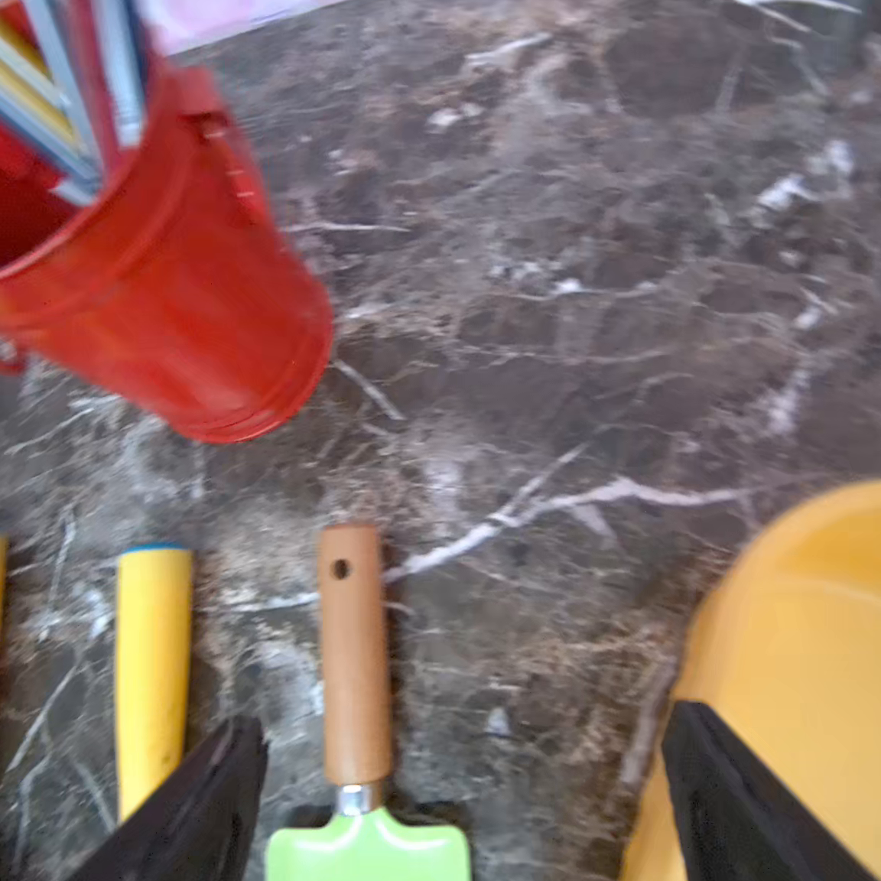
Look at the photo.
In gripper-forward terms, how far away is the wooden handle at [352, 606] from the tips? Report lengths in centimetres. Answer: 7.5 centimetres.
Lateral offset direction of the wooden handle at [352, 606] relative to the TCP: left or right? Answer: Left.
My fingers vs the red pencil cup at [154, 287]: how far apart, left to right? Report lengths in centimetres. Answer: 9.1 centimetres to the left.
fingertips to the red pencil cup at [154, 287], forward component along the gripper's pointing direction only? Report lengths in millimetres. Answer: 88 millimetres.
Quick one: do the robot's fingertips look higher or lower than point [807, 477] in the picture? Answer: Lower.
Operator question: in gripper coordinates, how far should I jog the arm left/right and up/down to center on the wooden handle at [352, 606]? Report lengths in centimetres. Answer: 4.0 centimetres to the left, then 3.5 centimetres down.
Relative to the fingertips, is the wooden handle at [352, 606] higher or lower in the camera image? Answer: Higher.
